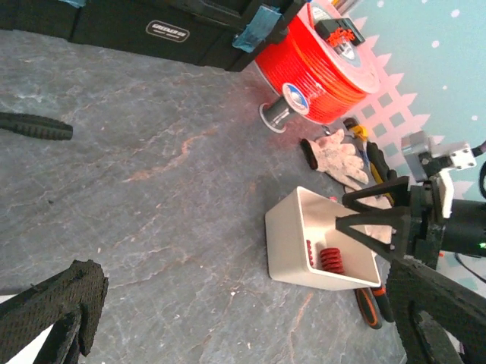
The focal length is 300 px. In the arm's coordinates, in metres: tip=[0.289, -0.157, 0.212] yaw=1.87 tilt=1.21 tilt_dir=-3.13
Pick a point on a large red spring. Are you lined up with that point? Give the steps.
Large red spring: pixel (331, 261)
Going straight down, the gripper lands at: (94, 360)
Offset right in the picture ≈ 0.279 m
Offset up in the picture ≈ 0.145 m
Picture right, in the arm's axes = (cos(yaw), sin(yaw)) = (cos(1.87), sin(1.87)) = (-0.295, 0.956)
Picture up, in the arm's axes = (-sin(yaw), cos(yaw)) = (-0.956, -0.295)
Move = offset right × picture right + offset up × picture up = 0.279 × (-0.295, 0.956) + 0.145 × (-0.956, -0.295) = (-0.221, 0.224) m
New position = tip + move = (0.289, -0.157) + (-0.221, 0.224) = (0.068, 0.067) m
Distance to move = √((-0.221)² + 0.224²) = 0.315 m
Lined up (within 0.02 m)? 0.315 ≥ 0.02, so no
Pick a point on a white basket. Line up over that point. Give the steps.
White basket: pixel (285, 233)
Going straight down, the gripper lands at: (94, 360)
Offset right in the picture ≈ 0.173 m
Offset up in the picture ≈ 0.148 m
Picture right, in the arm's axes = (cos(yaw), sin(yaw)) = (cos(1.87), sin(1.87)) = (-0.295, 0.956)
Picture up, in the arm's axes = (-sin(yaw), cos(yaw)) = (-0.956, -0.295)
Move = offset right × picture right + offset up × picture up = 0.173 × (-0.295, 0.956) + 0.148 × (-0.956, -0.295) = (-0.193, 0.122) m
New position = tip + move = (0.289, -0.157) + (-0.193, 0.122) = (0.096, -0.035) m
Distance to move = √((-0.193)² + 0.122²) = 0.228 m
Lined up to begin with (within 0.02 m)? 0.228 ≥ 0.02, so no
